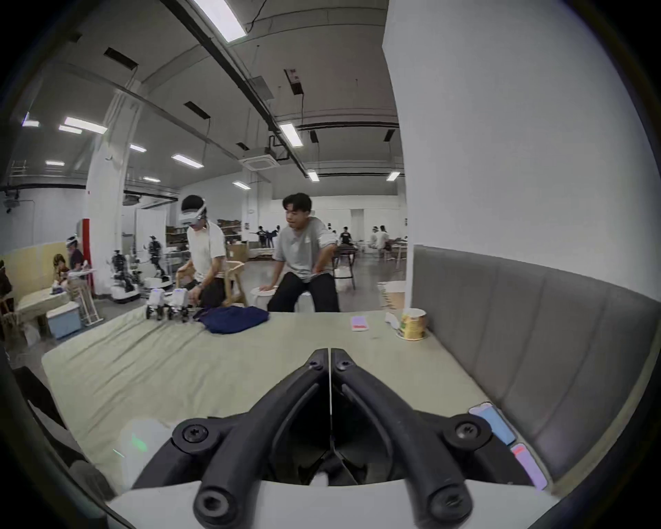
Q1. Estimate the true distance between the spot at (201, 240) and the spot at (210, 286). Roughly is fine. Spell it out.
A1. Thirty-eight centimetres

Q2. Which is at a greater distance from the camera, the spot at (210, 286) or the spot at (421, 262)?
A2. The spot at (210, 286)

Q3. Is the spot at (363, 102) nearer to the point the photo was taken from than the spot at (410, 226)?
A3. No

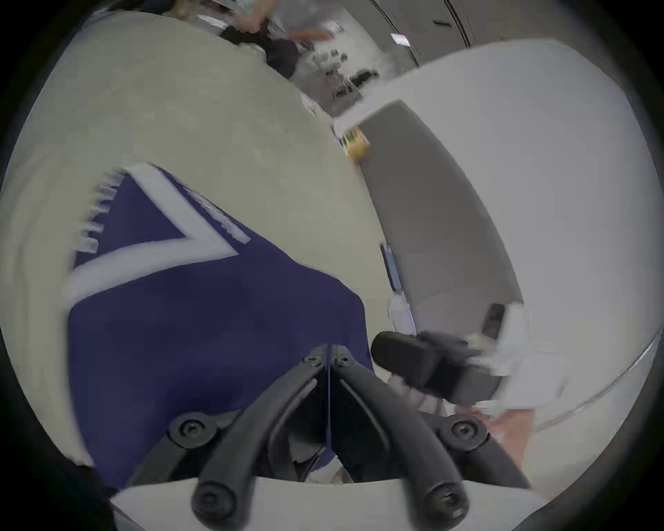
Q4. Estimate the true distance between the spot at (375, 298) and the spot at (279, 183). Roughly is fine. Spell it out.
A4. Thirty-three centimetres

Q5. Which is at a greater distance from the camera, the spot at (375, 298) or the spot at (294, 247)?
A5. The spot at (375, 298)

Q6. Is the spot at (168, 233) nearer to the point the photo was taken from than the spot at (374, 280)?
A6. Yes

